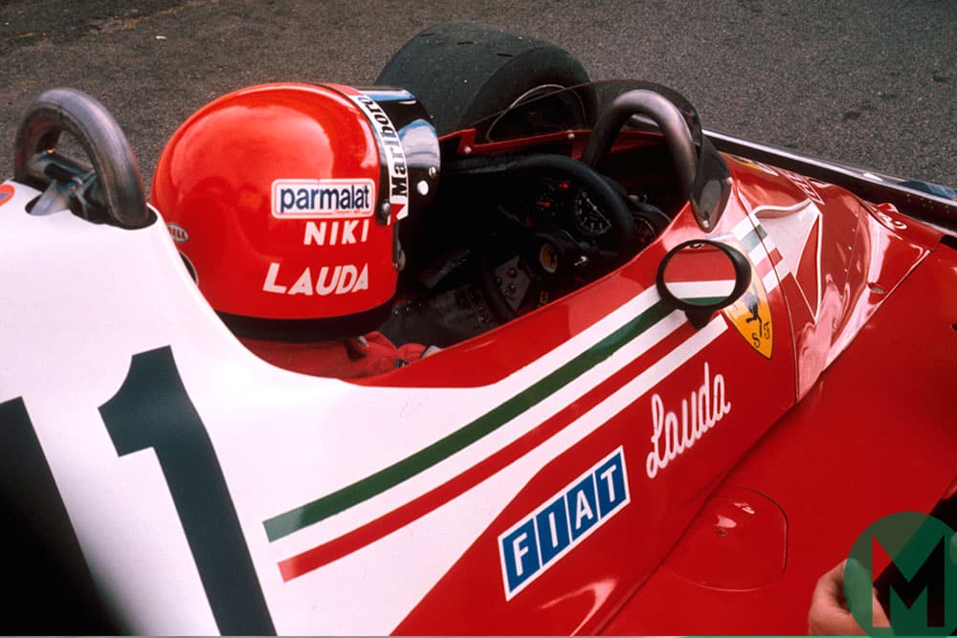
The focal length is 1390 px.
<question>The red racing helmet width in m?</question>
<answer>0.26</answer>
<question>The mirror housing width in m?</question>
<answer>0.11</answer>
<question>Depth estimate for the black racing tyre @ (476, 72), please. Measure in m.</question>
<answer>2.11</answer>
